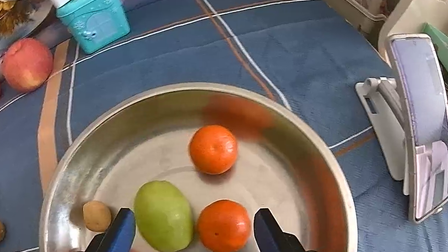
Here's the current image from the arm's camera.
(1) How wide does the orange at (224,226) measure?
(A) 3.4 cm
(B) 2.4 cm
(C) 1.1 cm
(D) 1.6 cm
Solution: (A)
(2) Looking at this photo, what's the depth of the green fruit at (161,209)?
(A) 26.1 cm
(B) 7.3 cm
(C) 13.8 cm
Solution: (C)
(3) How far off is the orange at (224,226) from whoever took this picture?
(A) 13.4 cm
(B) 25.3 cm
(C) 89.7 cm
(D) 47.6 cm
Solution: (A)
